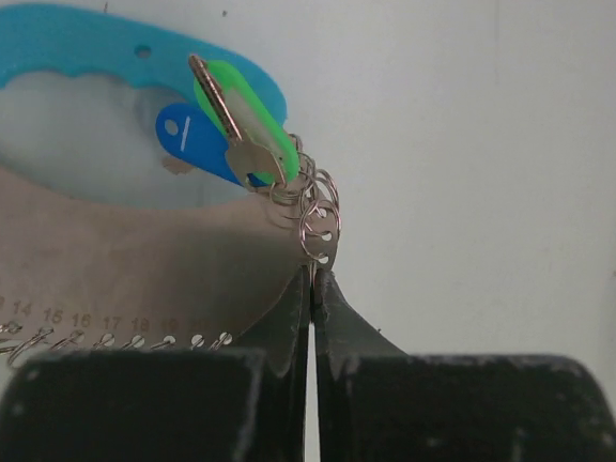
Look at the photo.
[request] How far is the spot at 32,304 from where the picture was taken?
[reply] 14.8 cm
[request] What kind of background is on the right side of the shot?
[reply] It's a plain, pale grey surface.
[request] Of the spot at 397,214 and the keys located at 239,131, which one is farther from the camera?
[reply] the spot at 397,214
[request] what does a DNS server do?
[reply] It translates domain names into IP addresses so computers can find each other.
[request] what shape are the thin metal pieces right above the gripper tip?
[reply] round, open loops
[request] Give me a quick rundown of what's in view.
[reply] A dark gripper reaches in from the bottom toward some thin metal rings at the edge of a brownish panel with numbered hooks. A key with green and blue plastic tags is by the rings. A light blue curved piece sits behind them, and the background is plain and pale.
[request] How far into the scene is the spot at 505,118, counting from the camera?
[reply] 23.5 cm
